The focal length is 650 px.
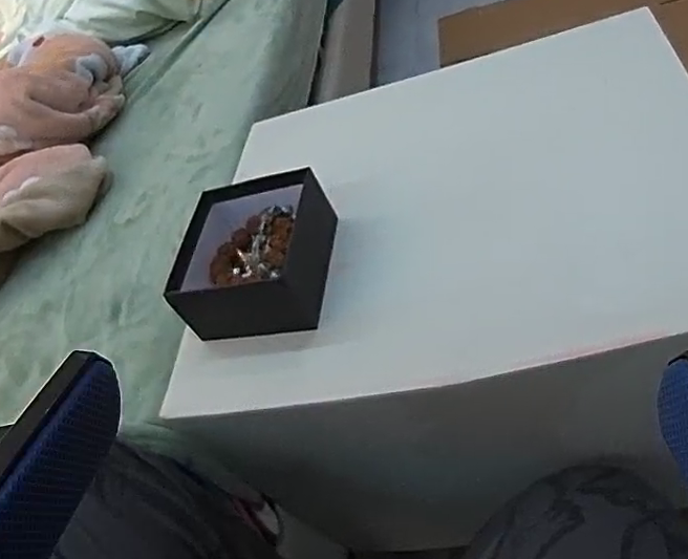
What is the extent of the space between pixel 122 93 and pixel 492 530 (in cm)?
77.6

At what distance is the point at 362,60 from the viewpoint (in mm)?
1298

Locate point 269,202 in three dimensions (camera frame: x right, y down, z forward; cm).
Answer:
(-6.2, -6.3, 53.2)

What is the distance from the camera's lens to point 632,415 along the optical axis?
0.40m

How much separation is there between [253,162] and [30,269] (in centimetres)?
30.0

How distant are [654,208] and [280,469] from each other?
34.7 cm

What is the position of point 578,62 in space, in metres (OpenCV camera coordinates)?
(0.210, -0.190, 0.528)

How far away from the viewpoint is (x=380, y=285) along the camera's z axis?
468mm

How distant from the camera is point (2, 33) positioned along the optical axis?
1566 millimetres

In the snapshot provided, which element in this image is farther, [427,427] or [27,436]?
[427,427]

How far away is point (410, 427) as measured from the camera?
430mm

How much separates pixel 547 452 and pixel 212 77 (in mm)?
652

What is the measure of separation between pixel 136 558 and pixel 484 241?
0.32 m

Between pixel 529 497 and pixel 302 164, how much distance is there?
1.200 ft

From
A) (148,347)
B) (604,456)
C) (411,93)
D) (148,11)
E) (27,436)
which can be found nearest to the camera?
(27,436)

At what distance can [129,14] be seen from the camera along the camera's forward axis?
3.252ft

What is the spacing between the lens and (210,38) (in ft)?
3.10

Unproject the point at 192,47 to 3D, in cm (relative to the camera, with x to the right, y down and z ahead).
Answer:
(-24.3, -35.6, 95.0)

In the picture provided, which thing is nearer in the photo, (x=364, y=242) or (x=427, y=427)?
(x=427, y=427)

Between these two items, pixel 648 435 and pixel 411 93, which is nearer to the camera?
pixel 648 435

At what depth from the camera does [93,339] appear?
0.58m

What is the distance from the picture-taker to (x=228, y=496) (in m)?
0.53

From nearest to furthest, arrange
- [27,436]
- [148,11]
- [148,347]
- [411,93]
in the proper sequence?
[27,436] → [148,347] → [411,93] → [148,11]
